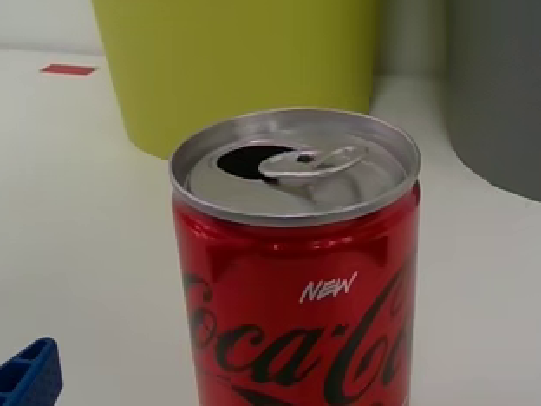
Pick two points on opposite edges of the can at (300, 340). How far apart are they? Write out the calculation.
Physical size ≈ 4.7 cm
Edge pixels: (191, 340), (410, 340)
Size in pixels = 410 - 191 = 219 px
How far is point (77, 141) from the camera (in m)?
0.417
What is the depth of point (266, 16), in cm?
34.1
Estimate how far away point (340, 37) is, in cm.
37.1
